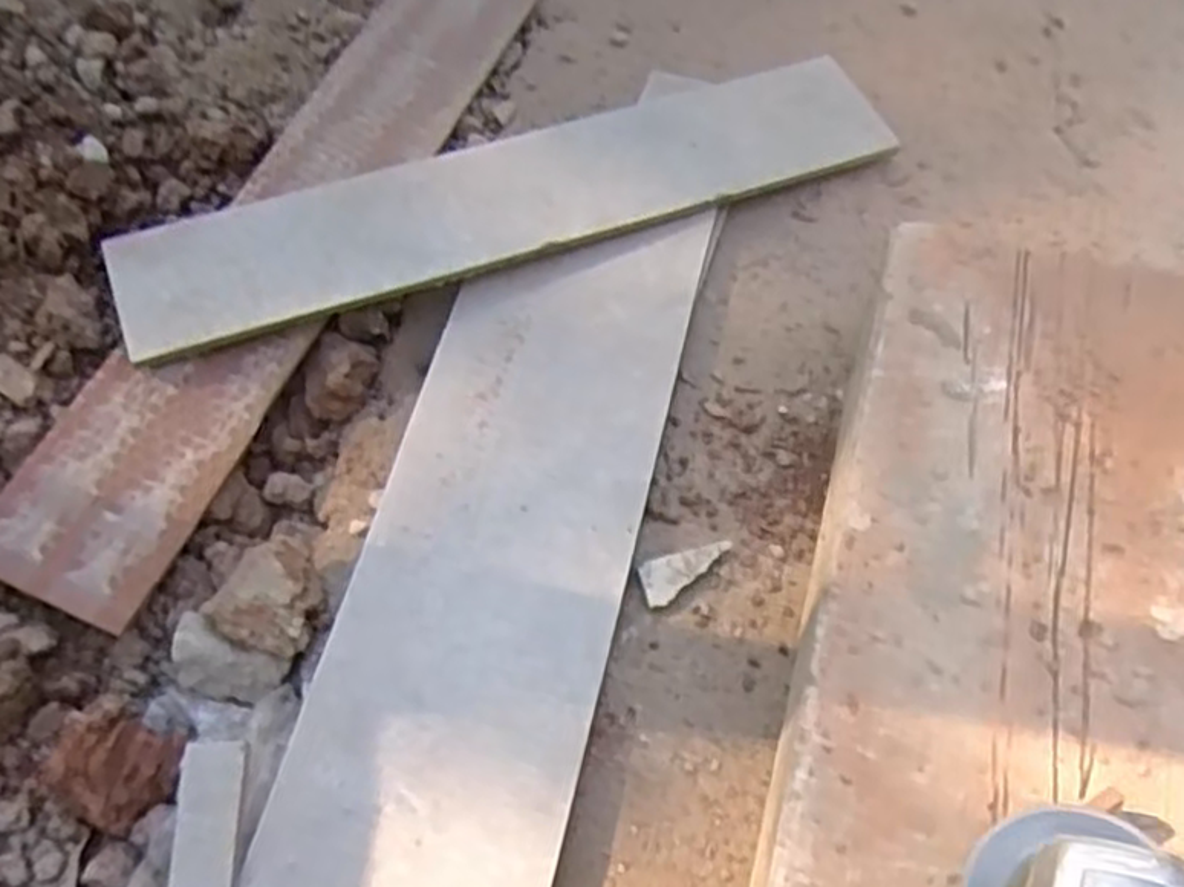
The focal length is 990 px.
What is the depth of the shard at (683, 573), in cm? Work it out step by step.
Endpoints: (638, 575), (732, 546)
Physical span ≈ 5.9 cm
Span in the image = √((732 − 638)² + (575 − 546)²) = 98 px
Distance from the camera = focal length × physical span ÷ span in the image = 990 × 5.9 ÷ 98 = 59.6 cm
